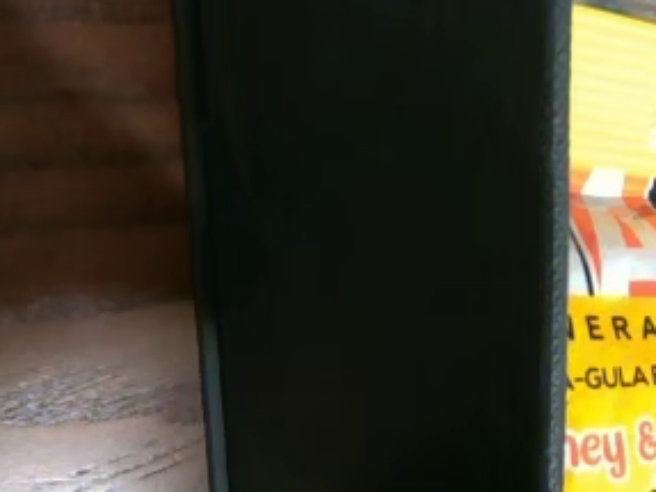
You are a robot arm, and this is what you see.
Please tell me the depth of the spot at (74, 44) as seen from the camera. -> 4.7 inches
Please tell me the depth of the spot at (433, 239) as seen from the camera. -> 2.9 inches
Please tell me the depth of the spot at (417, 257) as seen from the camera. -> 3.0 inches
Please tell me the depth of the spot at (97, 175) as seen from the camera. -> 4.8 inches
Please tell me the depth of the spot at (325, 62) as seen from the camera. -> 3.5 inches
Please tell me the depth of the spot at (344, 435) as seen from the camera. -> 3.7 inches
